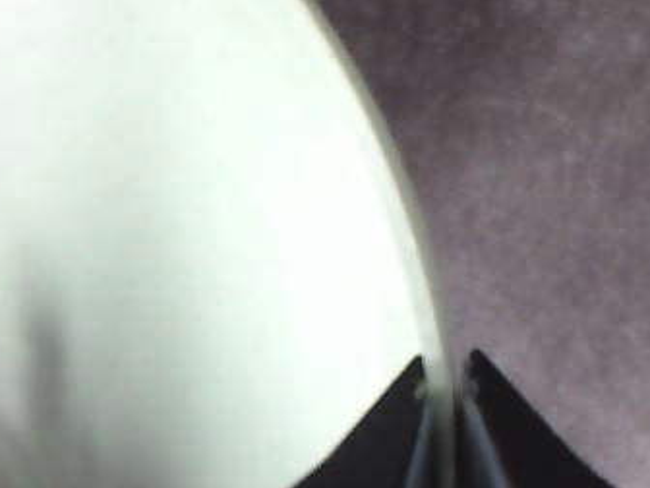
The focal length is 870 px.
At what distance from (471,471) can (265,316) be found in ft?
0.230

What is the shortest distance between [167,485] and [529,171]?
0.147m

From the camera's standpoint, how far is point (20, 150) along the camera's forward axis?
199 mm

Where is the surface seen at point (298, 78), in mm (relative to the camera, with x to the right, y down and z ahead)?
(-4, -27, 144)

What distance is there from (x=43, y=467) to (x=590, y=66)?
0.187 m

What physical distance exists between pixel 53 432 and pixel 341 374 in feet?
0.300

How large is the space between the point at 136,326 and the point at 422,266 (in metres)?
0.097

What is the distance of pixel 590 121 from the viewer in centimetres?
26.2

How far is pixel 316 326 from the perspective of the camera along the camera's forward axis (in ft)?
0.518

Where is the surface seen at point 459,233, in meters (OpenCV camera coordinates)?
(0.045, -0.003, 0.291)

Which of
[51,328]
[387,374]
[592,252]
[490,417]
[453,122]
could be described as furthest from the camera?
[453,122]

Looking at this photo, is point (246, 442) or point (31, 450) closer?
point (246, 442)

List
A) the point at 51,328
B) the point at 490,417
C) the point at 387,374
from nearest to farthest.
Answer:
1. the point at 490,417
2. the point at 387,374
3. the point at 51,328

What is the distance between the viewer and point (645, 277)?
0.253 m

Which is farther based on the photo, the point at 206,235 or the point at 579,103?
the point at 579,103

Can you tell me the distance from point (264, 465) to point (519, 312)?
0.423 ft

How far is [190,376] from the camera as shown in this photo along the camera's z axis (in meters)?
0.186

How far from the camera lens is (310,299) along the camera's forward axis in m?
0.158

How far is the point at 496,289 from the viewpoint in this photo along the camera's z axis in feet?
0.929

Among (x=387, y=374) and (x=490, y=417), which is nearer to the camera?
(x=490, y=417)

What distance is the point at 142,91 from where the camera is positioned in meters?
0.174

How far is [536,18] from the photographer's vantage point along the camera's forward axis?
272 millimetres

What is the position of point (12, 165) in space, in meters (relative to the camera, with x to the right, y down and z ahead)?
(-0.067, -0.017, 0.202)
